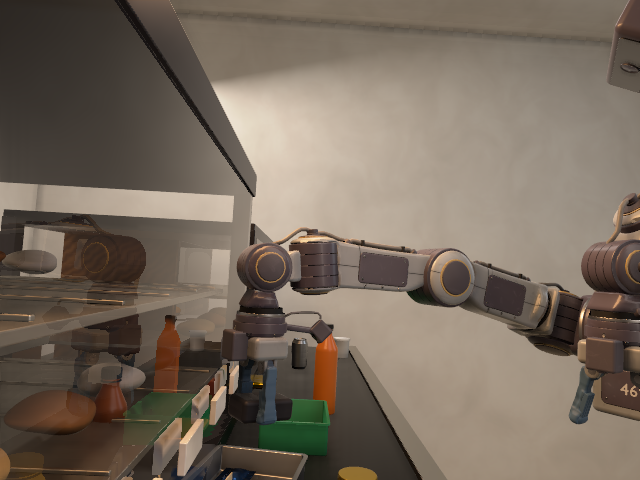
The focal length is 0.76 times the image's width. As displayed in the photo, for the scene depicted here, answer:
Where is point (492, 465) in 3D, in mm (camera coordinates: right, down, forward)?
(1020, 1334, 2903)

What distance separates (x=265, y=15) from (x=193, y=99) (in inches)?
106.53

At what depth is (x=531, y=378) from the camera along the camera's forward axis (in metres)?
2.944

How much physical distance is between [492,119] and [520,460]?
6.765 feet

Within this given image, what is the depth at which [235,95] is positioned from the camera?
3006 millimetres

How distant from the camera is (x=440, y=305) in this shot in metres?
0.713

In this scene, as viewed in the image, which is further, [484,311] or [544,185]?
[544,185]

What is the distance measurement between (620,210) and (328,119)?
2.559 metres

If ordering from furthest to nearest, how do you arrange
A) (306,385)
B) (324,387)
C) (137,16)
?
(306,385) > (324,387) > (137,16)

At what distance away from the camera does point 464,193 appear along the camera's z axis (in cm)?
300.7

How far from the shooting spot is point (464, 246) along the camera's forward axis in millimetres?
2985

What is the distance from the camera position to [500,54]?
10.082 ft

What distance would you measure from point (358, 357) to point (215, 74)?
6.262 ft

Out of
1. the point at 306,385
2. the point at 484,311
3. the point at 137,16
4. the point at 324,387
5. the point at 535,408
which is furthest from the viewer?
the point at 535,408

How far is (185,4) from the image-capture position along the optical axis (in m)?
2.931

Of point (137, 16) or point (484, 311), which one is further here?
point (484, 311)

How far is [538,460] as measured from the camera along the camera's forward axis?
291.3cm

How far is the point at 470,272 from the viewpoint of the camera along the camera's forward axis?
72.1 centimetres

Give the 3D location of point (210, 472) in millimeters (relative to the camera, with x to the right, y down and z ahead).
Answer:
(-200, 425, 898)

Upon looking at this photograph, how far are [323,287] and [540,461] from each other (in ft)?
9.522

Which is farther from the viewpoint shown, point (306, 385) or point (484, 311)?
point (306, 385)

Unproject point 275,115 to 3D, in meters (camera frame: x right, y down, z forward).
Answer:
(-0.272, -0.762, 3.005)

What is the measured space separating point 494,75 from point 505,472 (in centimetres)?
240.7
